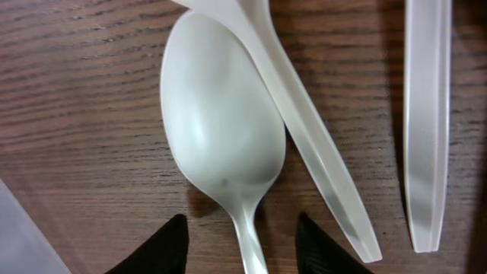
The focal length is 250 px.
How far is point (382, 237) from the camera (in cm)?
9.4
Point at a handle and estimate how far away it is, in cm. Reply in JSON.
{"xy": [251, 250], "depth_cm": 10.3}
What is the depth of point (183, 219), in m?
0.088
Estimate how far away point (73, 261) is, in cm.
12.9
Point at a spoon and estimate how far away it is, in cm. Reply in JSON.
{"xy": [224, 125], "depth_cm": 7.0}
